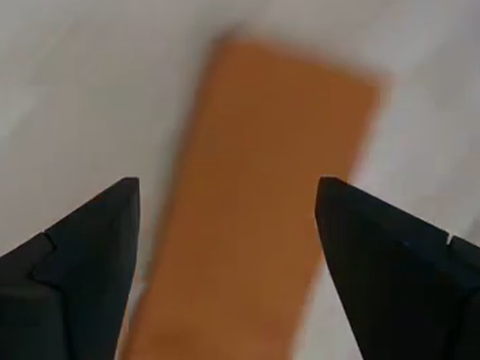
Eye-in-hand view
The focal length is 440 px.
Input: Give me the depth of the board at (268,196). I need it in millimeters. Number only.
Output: 260
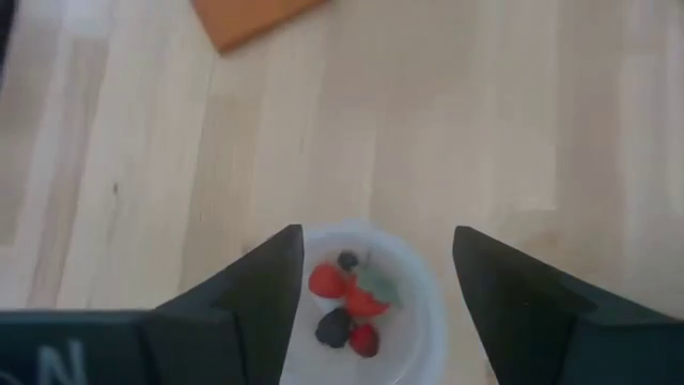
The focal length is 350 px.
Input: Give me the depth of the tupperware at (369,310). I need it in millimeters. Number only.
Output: 221
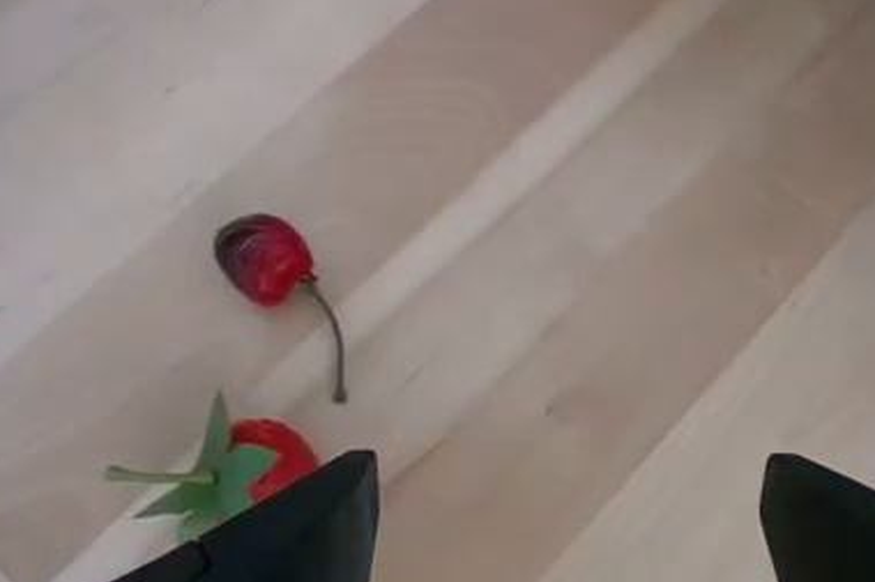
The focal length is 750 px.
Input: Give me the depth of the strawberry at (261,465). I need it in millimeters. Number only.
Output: 172
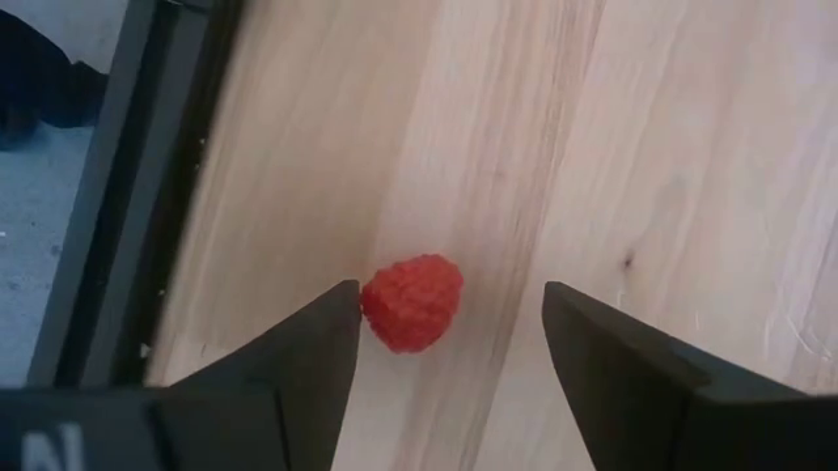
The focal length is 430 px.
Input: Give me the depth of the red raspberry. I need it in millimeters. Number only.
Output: 108
